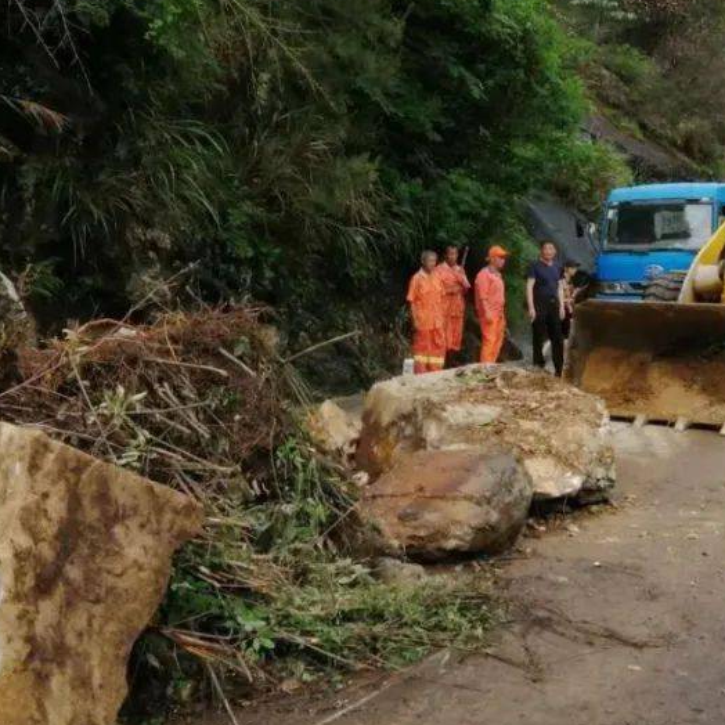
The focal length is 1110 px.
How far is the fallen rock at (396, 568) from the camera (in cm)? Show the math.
Opposite edges: (373, 566), (427, 577)
Real size ≈ 24.7 cm
Size in the image = sqrt((427 - 373)^2 + (577 - 566)^2) = 55 px
Depth = focal length * real size / size in the image = 1110 * 24.7 / 55 = 498.5 cm
